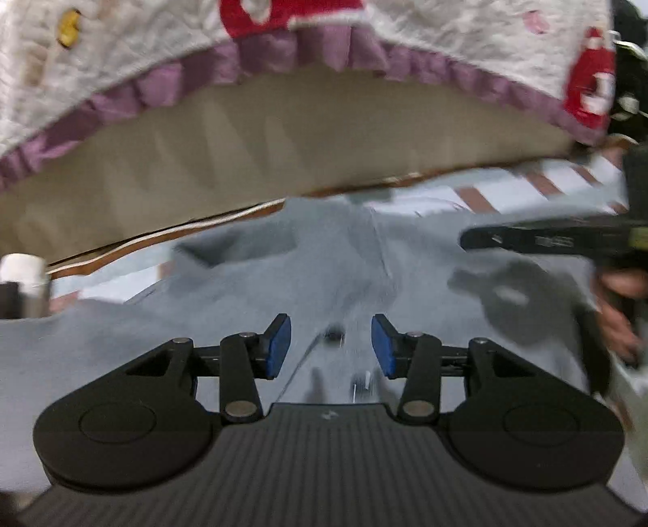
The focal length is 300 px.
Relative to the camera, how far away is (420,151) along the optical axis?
38.2cm

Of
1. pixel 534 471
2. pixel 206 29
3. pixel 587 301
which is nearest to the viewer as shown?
pixel 534 471

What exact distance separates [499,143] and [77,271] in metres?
0.675

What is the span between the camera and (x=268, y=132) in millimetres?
319

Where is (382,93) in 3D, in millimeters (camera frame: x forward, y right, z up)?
(308, 63, 195)

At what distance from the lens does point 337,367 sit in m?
0.259

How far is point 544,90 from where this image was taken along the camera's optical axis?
0.297m

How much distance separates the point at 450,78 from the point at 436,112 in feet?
0.187

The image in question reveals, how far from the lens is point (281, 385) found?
9.63 inches

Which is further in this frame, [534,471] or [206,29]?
[206,29]

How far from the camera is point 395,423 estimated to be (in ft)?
0.194

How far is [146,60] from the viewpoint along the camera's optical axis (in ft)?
0.676

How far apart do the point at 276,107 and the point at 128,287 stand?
28.6cm

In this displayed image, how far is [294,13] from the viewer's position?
0.214 metres

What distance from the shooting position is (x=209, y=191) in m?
0.359

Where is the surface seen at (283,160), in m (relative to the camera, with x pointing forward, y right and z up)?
(0.353, -0.054, 0.124)

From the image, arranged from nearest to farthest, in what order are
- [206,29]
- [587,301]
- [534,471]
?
1. [534,471]
2. [206,29]
3. [587,301]

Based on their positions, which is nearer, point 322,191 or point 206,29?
point 206,29

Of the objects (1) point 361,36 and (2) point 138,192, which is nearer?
(1) point 361,36

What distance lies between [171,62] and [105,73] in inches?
2.95

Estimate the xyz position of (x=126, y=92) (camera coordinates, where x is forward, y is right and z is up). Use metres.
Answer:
(0.222, -0.206, 0.173)

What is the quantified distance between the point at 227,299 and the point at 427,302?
21.1 cm

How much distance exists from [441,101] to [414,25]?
0.372 feet
